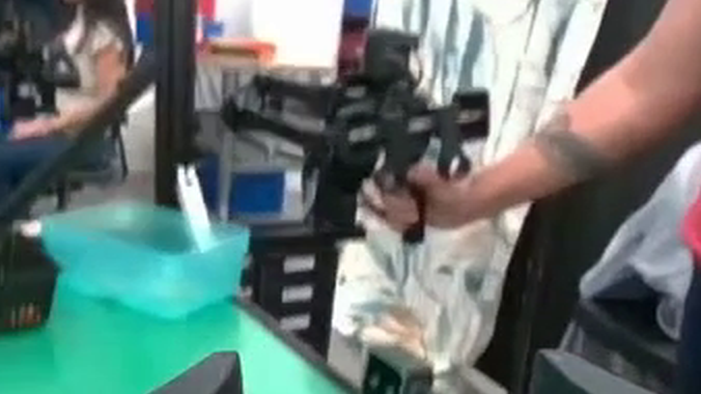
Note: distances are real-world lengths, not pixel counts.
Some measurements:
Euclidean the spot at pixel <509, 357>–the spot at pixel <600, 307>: 0.615 metres
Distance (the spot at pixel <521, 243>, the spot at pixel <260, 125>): 1.051 metres
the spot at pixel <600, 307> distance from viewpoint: 1.145 metres
